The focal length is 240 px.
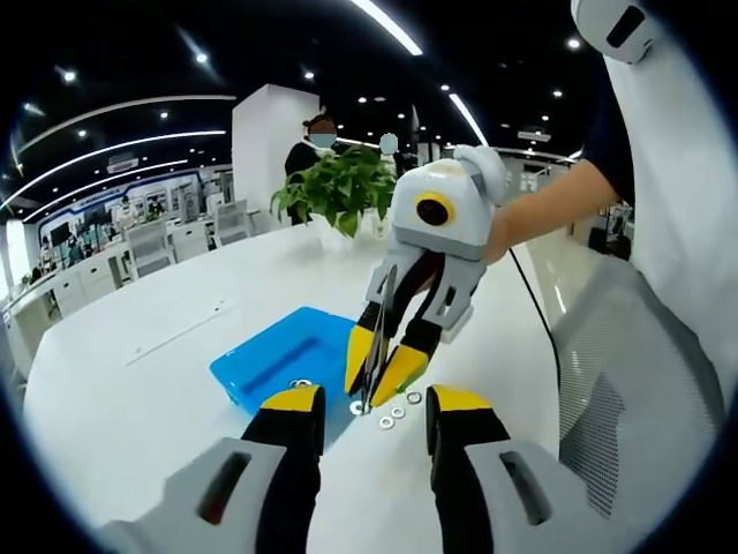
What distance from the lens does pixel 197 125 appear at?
9.984 feet

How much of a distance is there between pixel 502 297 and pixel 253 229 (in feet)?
9.878

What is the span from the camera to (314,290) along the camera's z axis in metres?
0.515

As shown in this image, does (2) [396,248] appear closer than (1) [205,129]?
Yes

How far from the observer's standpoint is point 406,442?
0.189 meters

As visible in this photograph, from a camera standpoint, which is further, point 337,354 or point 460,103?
point 460,103

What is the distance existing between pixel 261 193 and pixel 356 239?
2.622 meters

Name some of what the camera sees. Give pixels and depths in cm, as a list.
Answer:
- tweezers (379, 324): 16.8 cm
- washers (398, 411): 22.6 cm

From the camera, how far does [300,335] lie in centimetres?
32.7

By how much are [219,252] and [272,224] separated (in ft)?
7.223

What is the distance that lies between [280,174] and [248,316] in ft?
9.969

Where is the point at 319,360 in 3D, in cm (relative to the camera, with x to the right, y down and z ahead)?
(-7.0, 10.8, 30.3)

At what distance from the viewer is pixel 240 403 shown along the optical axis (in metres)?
0.175

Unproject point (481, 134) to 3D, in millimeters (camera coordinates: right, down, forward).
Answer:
(2376, -3163, 4294)

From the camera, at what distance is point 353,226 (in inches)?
27.05

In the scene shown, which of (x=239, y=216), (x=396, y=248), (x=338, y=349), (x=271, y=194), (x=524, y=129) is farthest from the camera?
(x=524, y=129)

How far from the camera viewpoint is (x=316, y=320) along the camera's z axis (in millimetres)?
331

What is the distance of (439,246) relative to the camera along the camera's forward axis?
18.1 centimetres
